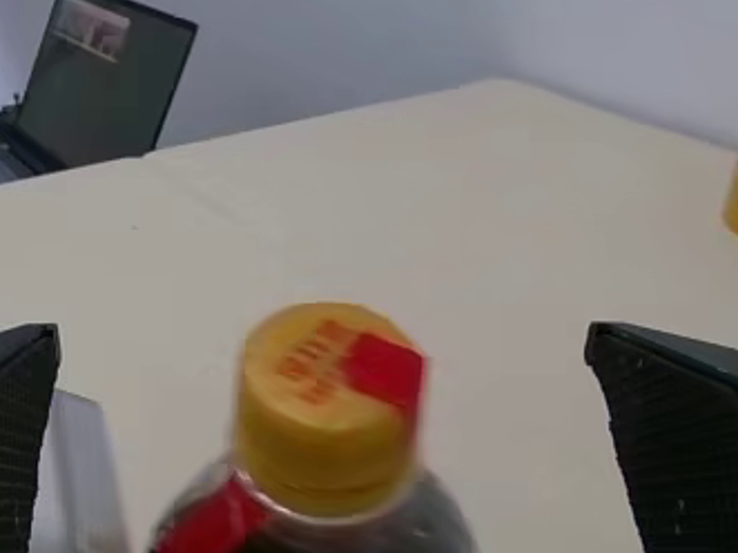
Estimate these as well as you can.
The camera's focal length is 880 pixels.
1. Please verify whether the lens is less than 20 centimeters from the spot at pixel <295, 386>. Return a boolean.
True
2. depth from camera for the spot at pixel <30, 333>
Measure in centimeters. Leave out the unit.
9
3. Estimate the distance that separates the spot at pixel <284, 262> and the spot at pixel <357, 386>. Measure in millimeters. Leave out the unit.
366
